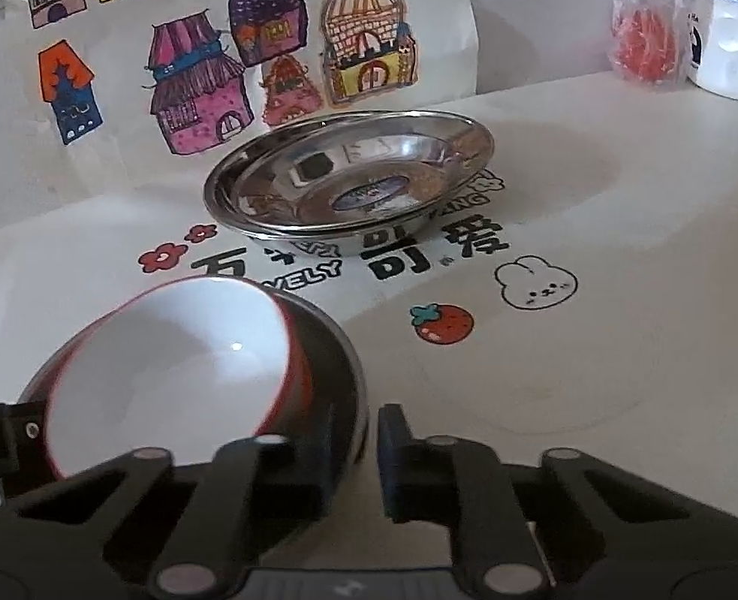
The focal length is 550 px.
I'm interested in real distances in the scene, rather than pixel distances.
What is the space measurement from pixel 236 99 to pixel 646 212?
1.037 feet

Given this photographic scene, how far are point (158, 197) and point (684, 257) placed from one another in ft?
1.182

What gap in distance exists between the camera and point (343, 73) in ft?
1.414

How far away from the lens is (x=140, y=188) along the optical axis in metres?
0.412

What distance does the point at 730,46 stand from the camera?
396mm

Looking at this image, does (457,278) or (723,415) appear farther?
(457,278)

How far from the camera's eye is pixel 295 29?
1.318 ft

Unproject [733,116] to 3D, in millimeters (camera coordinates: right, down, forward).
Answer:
(329, -161, 403)

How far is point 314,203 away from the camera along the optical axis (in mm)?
340

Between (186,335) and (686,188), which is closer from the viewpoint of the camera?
(186,335)

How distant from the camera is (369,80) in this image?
1.446 feet

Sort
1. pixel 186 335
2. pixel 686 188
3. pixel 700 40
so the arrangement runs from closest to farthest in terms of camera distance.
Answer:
pixel 186 335 < pixel 686 188 < pixel 700 40

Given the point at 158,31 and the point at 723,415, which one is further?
the point at 158,31

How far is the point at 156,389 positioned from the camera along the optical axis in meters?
0.172

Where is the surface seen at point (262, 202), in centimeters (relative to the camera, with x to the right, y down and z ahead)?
(-6.5, -5.9, 33.3)

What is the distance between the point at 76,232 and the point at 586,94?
451 mm

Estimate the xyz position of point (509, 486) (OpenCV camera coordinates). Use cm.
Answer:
(2.2, 2.9, 8.0)

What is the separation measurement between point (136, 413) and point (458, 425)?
0.391 feet

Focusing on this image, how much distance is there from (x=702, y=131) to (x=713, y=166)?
0.066 meters

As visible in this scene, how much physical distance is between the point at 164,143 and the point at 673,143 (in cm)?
40.6

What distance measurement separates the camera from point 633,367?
0.219m

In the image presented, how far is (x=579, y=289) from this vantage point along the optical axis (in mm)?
262

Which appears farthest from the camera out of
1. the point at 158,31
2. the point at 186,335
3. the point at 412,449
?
the point at 158,31
